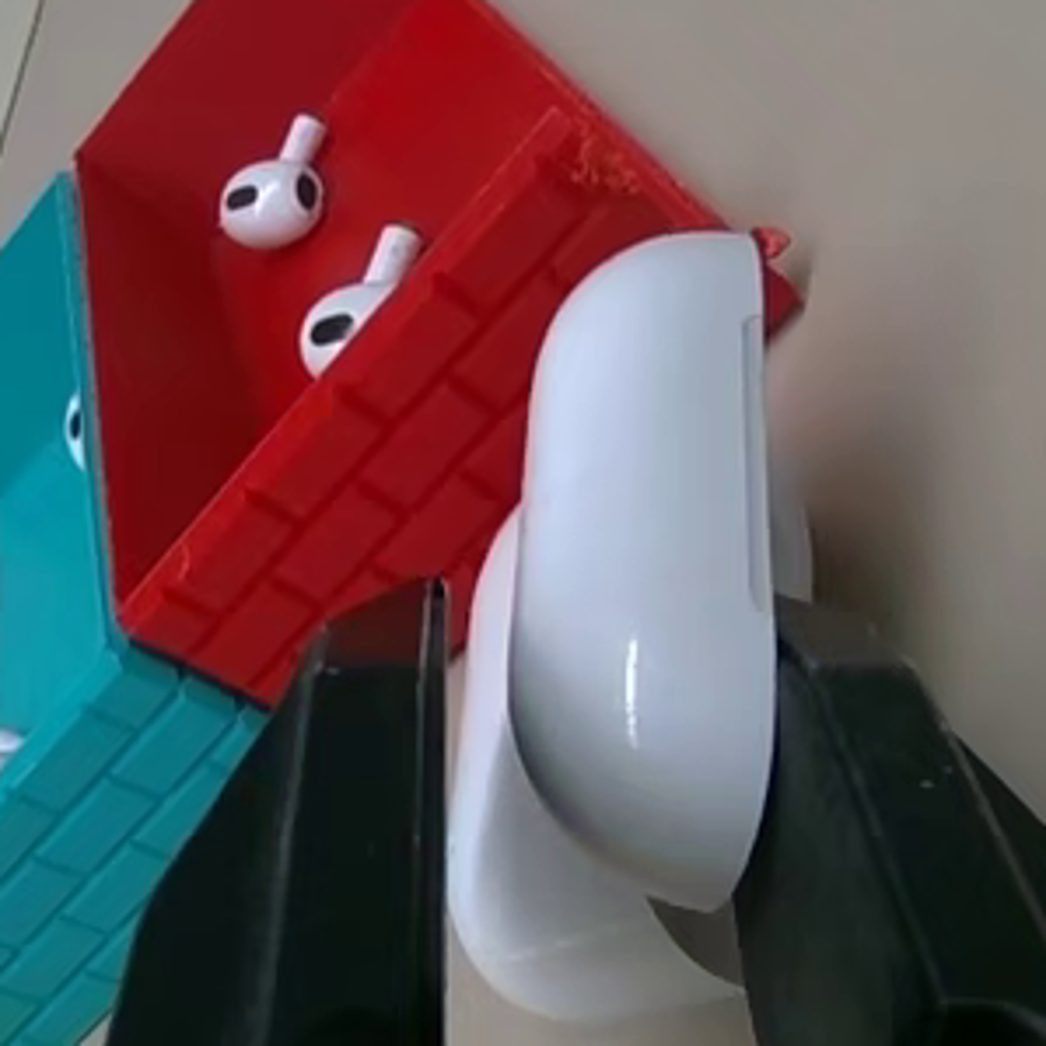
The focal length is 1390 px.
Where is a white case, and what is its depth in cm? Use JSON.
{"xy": [624, 610], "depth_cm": 7.7}
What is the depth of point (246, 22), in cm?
24.8
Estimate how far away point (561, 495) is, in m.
0.08
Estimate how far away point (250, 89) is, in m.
0.25
